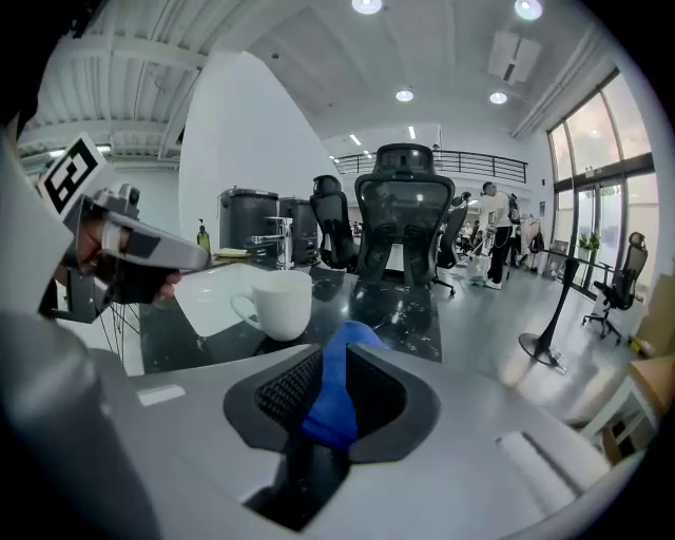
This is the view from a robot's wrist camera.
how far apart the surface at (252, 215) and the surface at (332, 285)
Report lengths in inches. around 52.7 inches
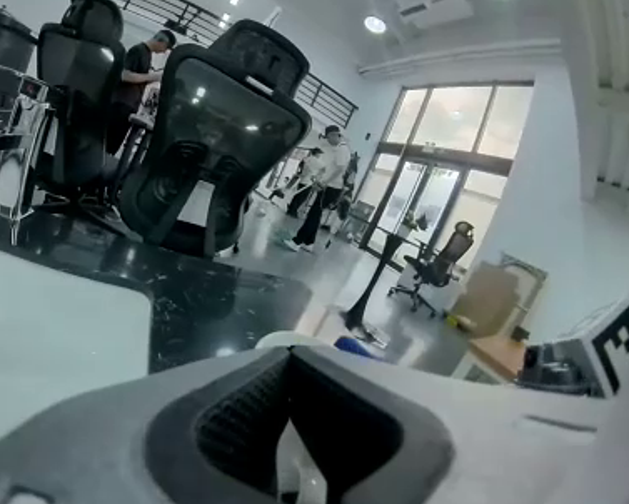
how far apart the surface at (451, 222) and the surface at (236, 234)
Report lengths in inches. around 166.0 inches
